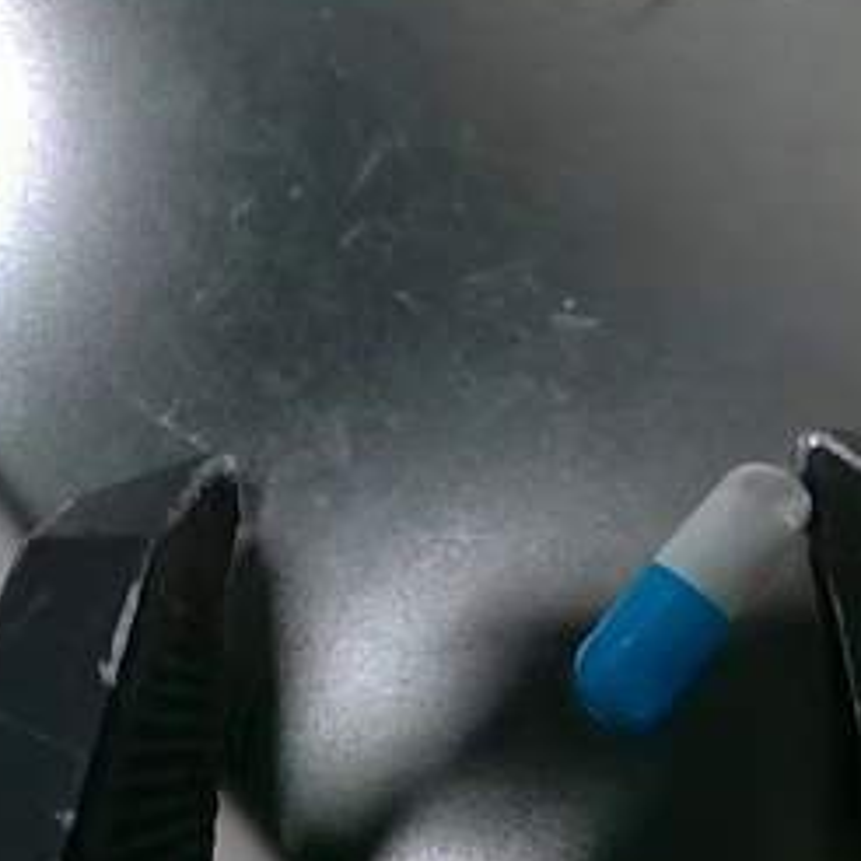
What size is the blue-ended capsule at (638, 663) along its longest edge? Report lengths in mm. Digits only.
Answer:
23
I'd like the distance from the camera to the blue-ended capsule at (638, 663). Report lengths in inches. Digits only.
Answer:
3.8
